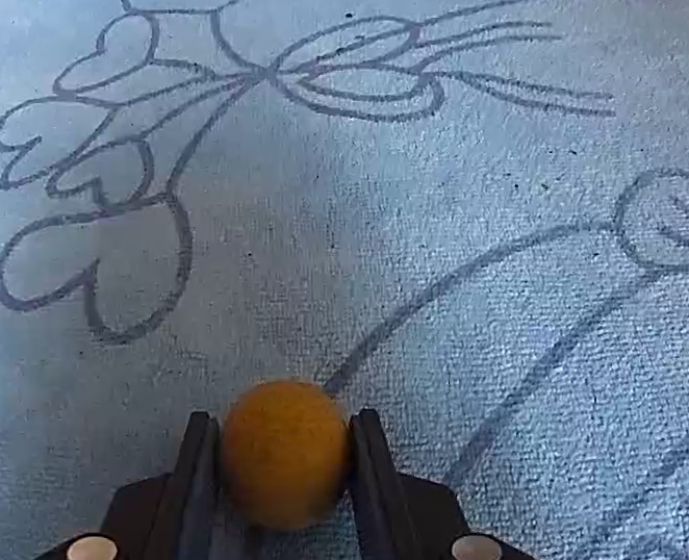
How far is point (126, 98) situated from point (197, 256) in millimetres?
85

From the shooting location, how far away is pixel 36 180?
7.38 inches

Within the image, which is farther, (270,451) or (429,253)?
(429,253)

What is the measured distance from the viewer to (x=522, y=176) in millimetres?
172

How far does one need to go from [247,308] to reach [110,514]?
0.235ft

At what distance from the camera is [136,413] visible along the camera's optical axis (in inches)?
5.35

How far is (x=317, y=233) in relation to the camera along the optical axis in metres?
0.165

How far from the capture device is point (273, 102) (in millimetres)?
200

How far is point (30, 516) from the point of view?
0.395 ft

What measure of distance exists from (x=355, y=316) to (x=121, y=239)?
0.228ft

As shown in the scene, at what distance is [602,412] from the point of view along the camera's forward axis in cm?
12.8

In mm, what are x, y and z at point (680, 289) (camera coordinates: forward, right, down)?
(145, 85, 3)

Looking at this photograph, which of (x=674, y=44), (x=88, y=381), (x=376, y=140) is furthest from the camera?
(x=674, y=44)

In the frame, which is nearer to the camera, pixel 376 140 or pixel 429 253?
pixel 429 253

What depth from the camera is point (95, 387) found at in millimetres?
140

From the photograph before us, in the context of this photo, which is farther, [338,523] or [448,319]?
[448,319]

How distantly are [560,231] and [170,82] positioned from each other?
0.462 feet

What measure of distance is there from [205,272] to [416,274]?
0.053 meters

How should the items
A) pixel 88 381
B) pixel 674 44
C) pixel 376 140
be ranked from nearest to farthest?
pixel 88 381 < pixel 376 140 < pixel 674 44

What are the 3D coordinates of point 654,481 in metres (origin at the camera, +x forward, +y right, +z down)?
(0.117, 0.065, 0.041)

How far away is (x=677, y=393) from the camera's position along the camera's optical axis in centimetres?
12.8

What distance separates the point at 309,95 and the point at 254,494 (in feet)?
0.443

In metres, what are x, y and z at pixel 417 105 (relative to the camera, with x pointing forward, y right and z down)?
(0.194, 0.023, -0.054)
